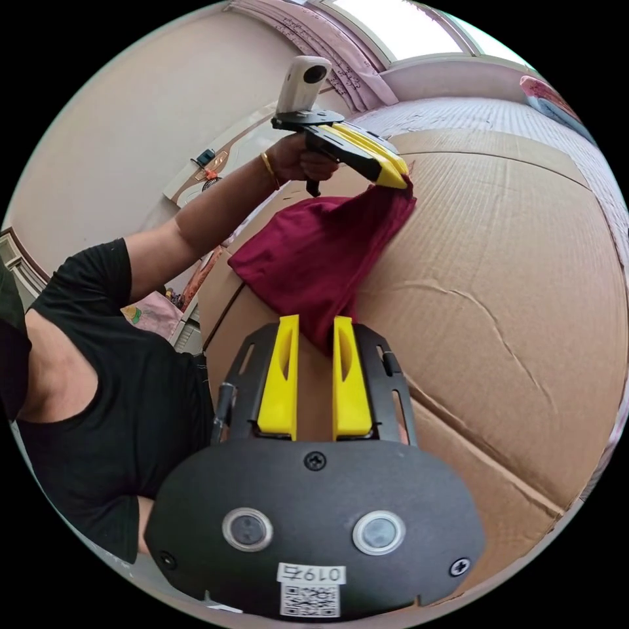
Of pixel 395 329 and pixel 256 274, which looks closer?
pixel 395 329

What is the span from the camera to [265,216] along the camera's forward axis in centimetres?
99.6

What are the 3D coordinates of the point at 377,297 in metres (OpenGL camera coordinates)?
(0.104, 0.037, -0.293)

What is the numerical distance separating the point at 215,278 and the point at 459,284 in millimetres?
1136

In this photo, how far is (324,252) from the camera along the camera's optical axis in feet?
1.348

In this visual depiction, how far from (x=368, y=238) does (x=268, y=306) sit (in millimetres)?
300

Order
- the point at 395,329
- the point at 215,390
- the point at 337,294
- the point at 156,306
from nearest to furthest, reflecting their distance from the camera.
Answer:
1. the point at 395,329
2. the point at 337,294
3. the point at 215,390
4. the point at 156,306

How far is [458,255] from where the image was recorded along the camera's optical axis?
234 mm

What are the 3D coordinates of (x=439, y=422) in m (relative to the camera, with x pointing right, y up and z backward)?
(0.143, -0.118, -0.161)

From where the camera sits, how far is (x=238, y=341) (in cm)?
51.2

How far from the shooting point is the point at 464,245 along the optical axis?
0.762 feet

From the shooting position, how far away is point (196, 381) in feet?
1.713

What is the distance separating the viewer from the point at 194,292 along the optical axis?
1.510 meters

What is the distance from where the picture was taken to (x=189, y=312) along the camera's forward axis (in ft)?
5.078

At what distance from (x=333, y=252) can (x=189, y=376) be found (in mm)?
586

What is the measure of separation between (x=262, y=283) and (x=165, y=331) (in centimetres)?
168.2

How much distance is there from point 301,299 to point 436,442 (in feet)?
1.063

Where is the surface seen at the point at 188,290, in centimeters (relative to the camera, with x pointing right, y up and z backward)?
(-136.1, 31.2, -169.2)

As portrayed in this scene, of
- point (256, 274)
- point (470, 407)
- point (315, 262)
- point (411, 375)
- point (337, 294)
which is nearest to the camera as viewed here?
point (470, 407)

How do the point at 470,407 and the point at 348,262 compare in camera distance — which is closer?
the point at 470,407

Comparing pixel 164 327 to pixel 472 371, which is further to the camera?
pixel 164 327

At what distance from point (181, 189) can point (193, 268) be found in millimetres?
958

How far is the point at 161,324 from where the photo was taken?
1.461m
